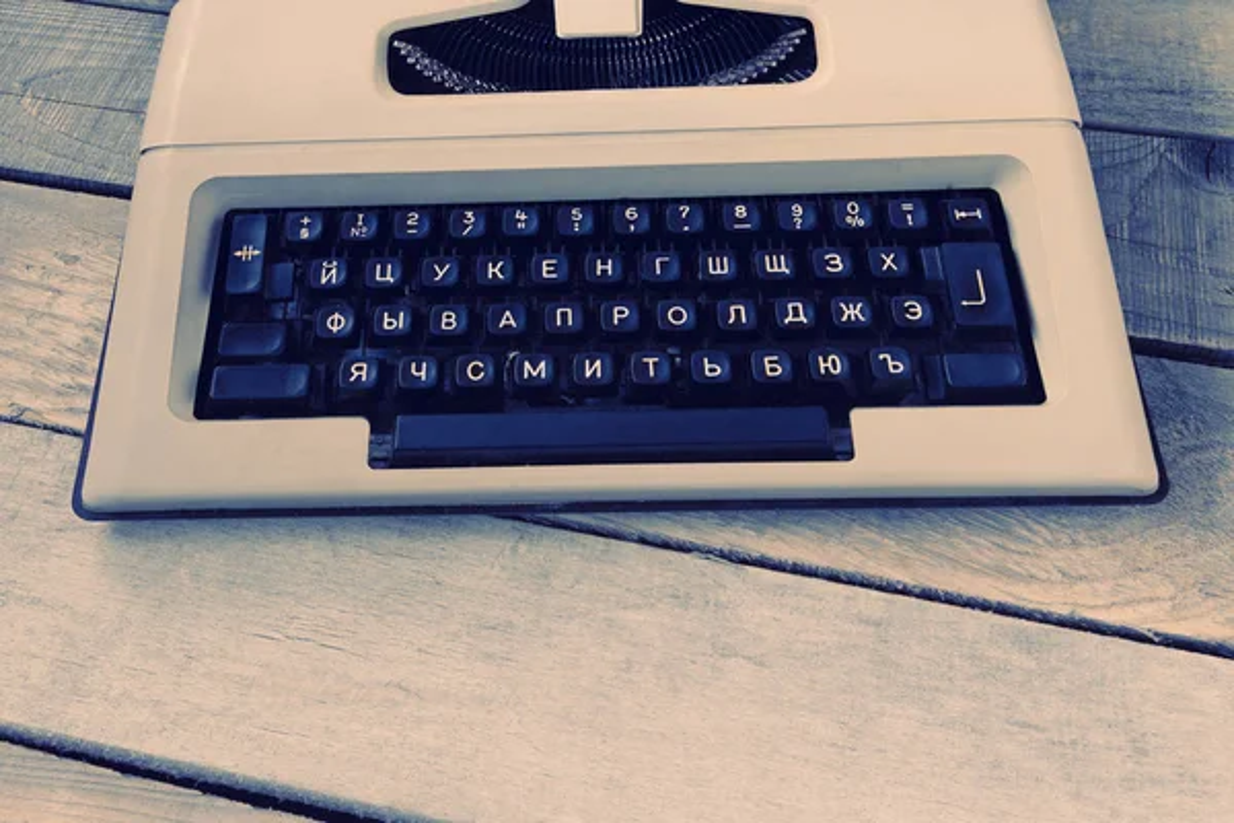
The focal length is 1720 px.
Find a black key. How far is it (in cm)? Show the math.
Position in the image: (613, 437)
Opposite edges: (395, 441), (827, 433)
Apparent size = sqrt((827 - 395)^2 + (441 - 433)^2) = 432 px
Physical size: about 13.6 cm
Distance = focal length * physical size / apparent size = 1720 * 13.6 / 432 = 54.1 cm
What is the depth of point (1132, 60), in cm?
66.2
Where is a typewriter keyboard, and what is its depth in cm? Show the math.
Position in the image: (615, 326)
Opposite edges: (208, 332), (1023, 313)
Apparent size = sqrt((1023 - 208)^2 + (332 - 313)^2) = 815 px
Physical size: about 26.6 cm
Distance = focal length * physical size / apparent size = 1720 * 26.6 / 815 = 56.1 cm
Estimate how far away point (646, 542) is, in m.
0.561
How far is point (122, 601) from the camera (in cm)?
55.1
